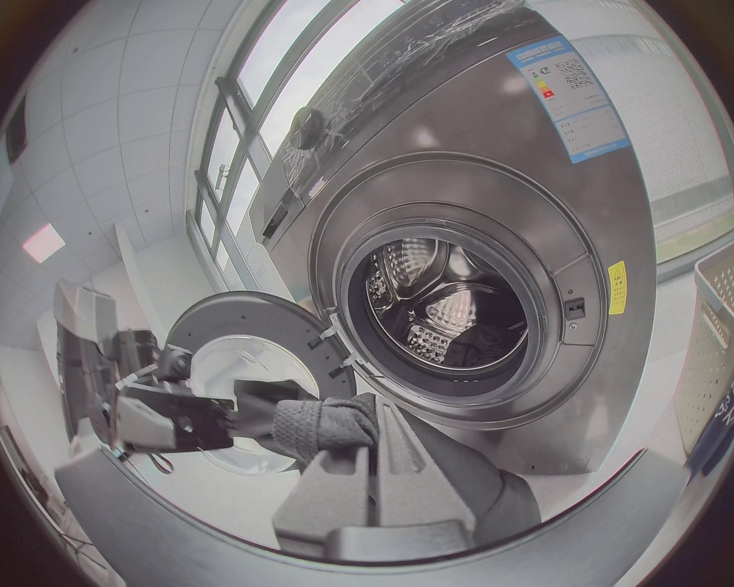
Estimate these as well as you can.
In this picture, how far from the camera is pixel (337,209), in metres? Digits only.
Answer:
0.264
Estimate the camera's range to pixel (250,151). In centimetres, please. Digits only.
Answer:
121.7
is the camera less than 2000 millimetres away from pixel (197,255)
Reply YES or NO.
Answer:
NO.
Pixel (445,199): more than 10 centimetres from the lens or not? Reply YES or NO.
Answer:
YES.
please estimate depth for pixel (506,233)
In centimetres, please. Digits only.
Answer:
16.3
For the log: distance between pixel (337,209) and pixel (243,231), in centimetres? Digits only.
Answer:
240.2
